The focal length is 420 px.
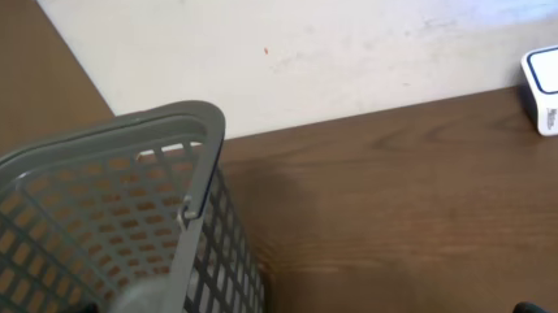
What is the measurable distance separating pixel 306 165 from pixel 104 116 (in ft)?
1.32

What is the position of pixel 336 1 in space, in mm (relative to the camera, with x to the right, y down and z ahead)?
(93, -248, 684)

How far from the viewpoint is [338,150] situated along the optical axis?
750 mm

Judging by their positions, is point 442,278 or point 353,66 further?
point 353,66

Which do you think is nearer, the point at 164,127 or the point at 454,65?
the point at 164,127

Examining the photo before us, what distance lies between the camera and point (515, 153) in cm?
61.8

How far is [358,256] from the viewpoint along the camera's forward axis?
568mm

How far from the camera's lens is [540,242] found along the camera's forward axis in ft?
1.64

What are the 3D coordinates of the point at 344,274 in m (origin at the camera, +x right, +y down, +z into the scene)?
(0.087, 0.158, 0.554)

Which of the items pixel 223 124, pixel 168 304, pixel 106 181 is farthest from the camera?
pixel 106 181

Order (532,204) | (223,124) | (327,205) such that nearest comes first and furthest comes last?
1. (223,124)
2. (532,204)
3. (327,205)

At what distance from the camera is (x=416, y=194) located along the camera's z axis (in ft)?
2.03

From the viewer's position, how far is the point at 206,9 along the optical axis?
714 mm

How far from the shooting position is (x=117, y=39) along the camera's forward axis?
2.496ft

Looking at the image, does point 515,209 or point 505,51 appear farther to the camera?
point 505,51

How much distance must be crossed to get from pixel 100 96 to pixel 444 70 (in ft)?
2.09

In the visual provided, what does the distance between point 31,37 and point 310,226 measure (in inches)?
21.06

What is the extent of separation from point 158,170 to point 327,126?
39.7 cm

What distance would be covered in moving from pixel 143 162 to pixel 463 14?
543mm

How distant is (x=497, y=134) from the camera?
65.9 cm

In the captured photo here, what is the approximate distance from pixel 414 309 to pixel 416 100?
1.378ft

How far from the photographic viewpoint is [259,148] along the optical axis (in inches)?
32.55

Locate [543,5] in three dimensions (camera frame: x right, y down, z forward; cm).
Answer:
(41.5, -23.7, 65.0)
